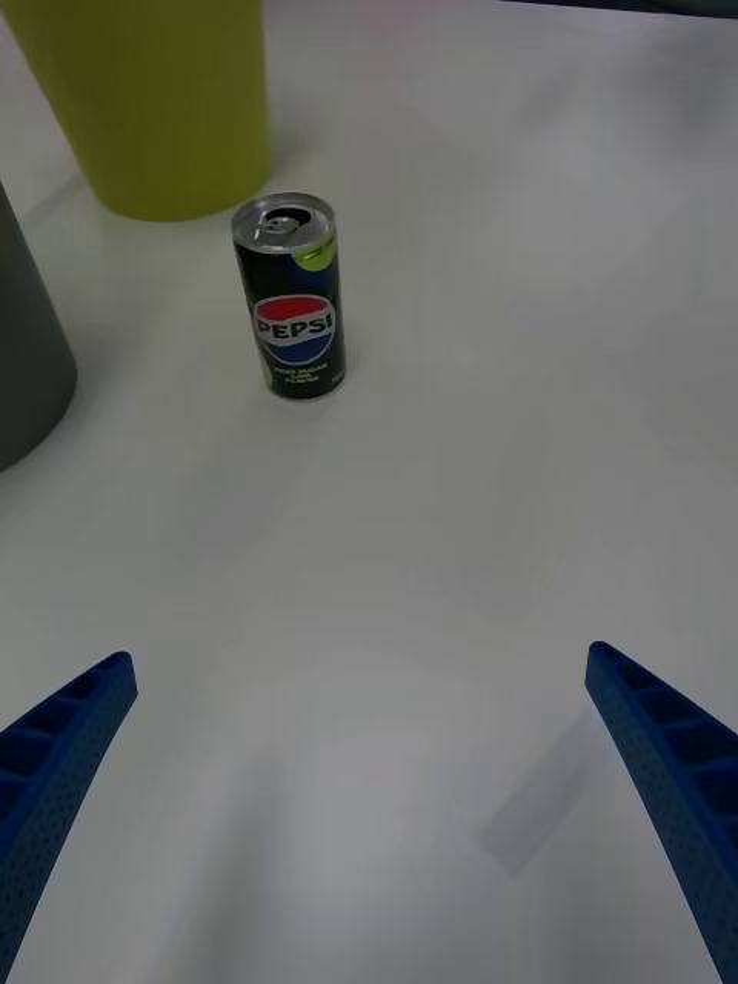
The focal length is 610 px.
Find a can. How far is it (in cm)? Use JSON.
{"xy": [288, 262], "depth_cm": 28.9}
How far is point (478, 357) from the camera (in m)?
0.386
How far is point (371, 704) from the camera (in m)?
0.267
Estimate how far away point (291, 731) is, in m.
0.262
